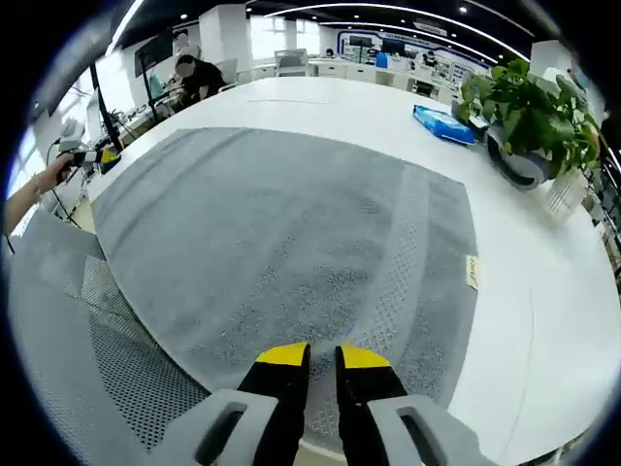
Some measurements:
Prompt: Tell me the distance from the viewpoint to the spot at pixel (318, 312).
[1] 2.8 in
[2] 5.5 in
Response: [2]

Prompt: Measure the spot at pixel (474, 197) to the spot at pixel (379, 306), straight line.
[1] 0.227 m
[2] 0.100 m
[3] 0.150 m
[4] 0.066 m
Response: [1]

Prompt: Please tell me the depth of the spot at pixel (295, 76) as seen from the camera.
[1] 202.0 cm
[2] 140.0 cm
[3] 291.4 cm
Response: [1]

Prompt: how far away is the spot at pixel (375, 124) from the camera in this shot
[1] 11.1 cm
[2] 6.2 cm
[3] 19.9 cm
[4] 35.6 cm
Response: [4]

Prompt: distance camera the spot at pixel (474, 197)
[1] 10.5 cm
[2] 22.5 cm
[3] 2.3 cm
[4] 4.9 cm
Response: [2]

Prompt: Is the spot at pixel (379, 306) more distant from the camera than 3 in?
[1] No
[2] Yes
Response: [2]

